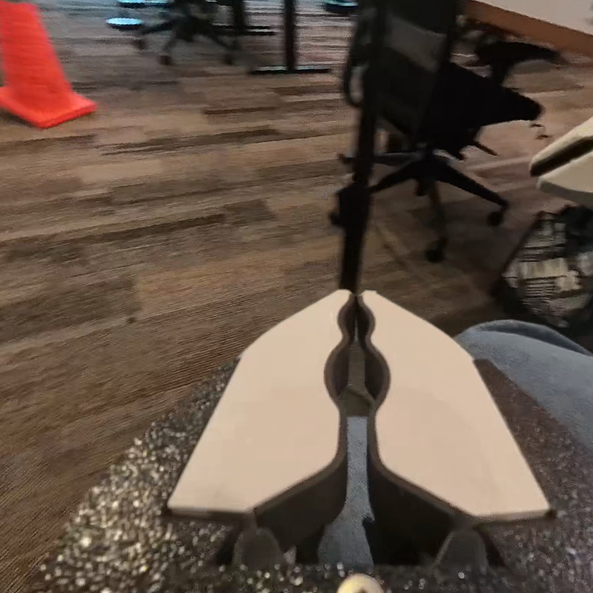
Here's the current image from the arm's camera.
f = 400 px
Q1. Say whether the point at column 259, row 38 is located less than 2 metres from the camera that shot this.
(1) Yes
(2) No
A1. 2

Q2. Which object lies further away from the lens, the point at column 205, row 198 or the point at column 387, row 357?
(1) the point at column 205, row 198
(2) the point at column 387, row 357
A2. 1

Q3. I need the actual distance from the point at column 205, row 198 to the point at column 259, row 38, not the on-screen one.
(1) 2.5 metres
(2) 1.7 metres
(3) 1.1 metres
A3. 1

Q4. The point at column 47, row 204 — depth?
(1) 1.1 metres
(2) 1.6 metres
(3) 3.4 metres
(4) 2.3 metres
A4. 2

Q5. Tell me the distance from the camera to the point at column 238, row 222.
(1) 1.5 metres
(2) 2.3 metres
A5. 1

Q6. Can you see whether the point at column 338, row 468 or the point at column 521, row 11 is farther from the camera?
(1) the point at column 338, row 468
(2) the point at column 521, row 11
A6. 2

Q7. Could you tell me how far apart the point at column 387, row 357 and the point at column 521, row 11 really are?
(1) 1.1 metres
(2) 1.8 metres
(3) 4.9 metres
(4) 2.9 metres
A7. 1

